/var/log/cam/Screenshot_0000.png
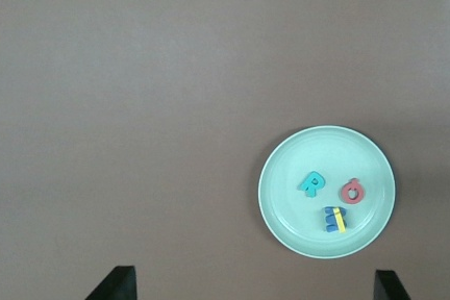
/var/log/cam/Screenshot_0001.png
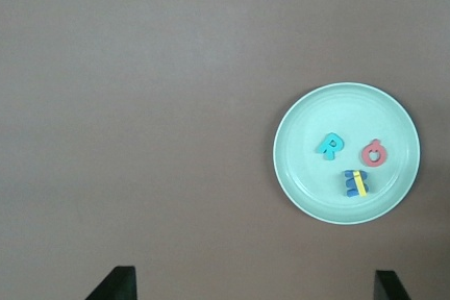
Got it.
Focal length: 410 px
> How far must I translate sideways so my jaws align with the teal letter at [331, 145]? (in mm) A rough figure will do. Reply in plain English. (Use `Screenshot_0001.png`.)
81 millimetres right, roughly.
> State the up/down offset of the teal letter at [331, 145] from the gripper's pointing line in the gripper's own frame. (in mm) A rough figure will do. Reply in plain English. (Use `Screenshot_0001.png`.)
Move 16 millimetres up.
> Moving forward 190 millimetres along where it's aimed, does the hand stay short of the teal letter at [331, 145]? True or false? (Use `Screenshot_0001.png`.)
true
